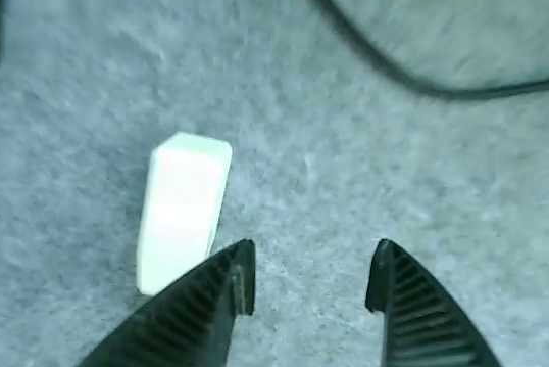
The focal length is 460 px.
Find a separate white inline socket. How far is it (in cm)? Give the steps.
Position in the image: (189, 166)
Endpoints: (143, 209), (216, 224)
Size in the image = √((216 − 143)² + (224 − 209)²) = 75 px
Real size ≈ 2.3 cm
Depth = focal length × real size ÷ size in the image = 460 × 2.3 ÷ 75 = 14.1 cm
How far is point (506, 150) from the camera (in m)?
0.173
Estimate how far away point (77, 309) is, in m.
0.167
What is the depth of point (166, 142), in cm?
14.6
